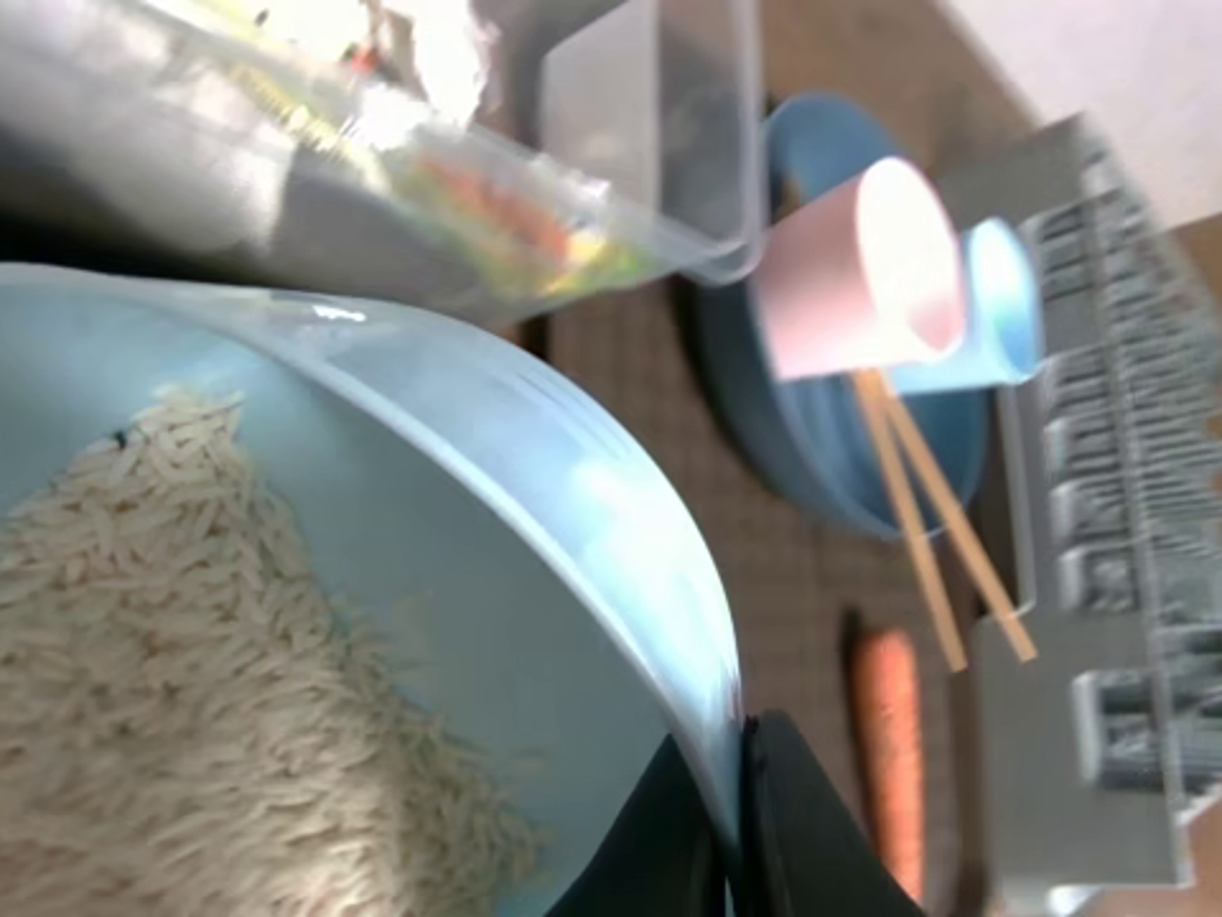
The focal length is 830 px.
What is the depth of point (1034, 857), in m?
0.462
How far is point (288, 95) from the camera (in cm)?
14.0
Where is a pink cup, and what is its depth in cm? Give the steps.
Pixel: (856, 281)
Edges: (845, 182), (870, 369)
Apparent size = √((870 − 845)² + (369 − 182)²) = 189 px
Physical size ≈ 6.8 cm
Distance from the camera = focal length × physical size ÷ apparent size = 830 × 6.8 ÷ 189 = 29.9 cm
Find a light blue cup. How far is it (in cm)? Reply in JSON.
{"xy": [999, 355], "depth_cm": 36.2}
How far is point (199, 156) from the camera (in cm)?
16.2
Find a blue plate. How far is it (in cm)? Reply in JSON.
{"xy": [782, 447], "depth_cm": 31.5}
